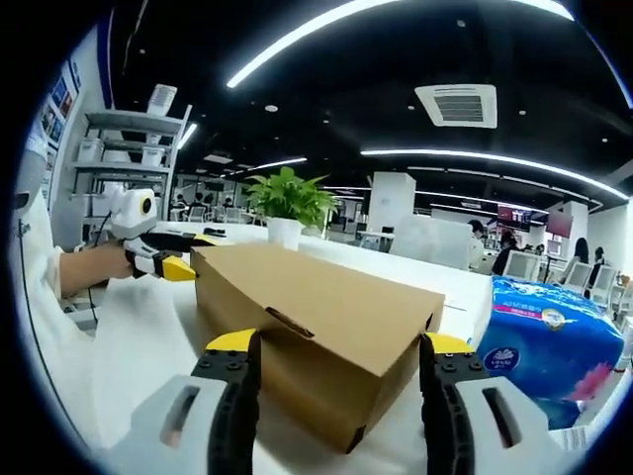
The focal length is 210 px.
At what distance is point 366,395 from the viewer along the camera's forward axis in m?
0.074

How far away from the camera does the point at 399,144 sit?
3475mm

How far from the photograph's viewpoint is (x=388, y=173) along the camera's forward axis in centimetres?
533.6

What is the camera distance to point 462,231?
98.9 cm

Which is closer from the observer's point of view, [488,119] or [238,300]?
[238,300]

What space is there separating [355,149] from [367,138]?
2.154 ft

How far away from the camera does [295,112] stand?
291.6 cm

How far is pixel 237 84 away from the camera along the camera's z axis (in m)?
1.951

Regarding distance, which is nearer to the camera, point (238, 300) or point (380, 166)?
point (238, 300)

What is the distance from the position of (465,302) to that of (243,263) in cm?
50.7

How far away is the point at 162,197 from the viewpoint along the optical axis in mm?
1655

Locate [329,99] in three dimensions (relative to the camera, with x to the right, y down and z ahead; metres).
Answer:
(-0.054, -2.017, 2.475)

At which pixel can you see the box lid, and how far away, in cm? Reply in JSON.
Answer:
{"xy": [316, 298], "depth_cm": 14.3}

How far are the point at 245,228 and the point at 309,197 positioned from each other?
874mm

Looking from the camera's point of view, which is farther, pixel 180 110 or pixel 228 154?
pixel 228 154

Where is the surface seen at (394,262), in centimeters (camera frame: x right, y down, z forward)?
(26.6, 9.5, 89.0)

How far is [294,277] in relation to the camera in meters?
0.182

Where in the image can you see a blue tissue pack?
[542,348]

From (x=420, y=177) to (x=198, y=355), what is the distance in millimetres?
5858
